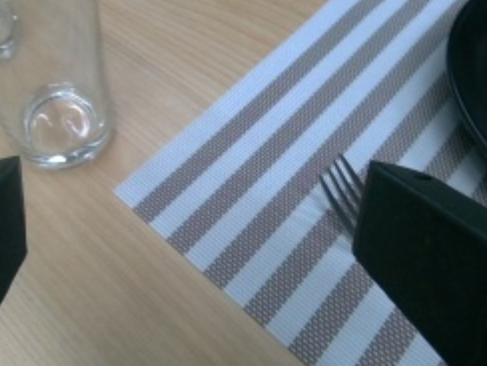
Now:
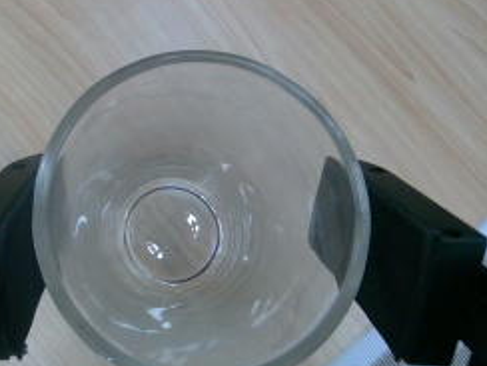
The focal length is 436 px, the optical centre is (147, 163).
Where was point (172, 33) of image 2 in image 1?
out of view
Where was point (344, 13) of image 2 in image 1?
out of view
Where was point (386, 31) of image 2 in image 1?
out of view
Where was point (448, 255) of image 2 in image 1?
on the gripper
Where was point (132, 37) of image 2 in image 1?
out of view
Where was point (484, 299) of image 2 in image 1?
on the gripper
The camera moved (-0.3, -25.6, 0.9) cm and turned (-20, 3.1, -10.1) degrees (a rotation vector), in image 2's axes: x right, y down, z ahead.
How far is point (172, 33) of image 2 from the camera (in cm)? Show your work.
Match in image 1: out of view, so can't triangulate
Depth by eye ≈ 26.3 cm
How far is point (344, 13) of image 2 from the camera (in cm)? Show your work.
Match in image 1: out of view, so can't triangulate
Depth by eye ≈ 27.4 cm
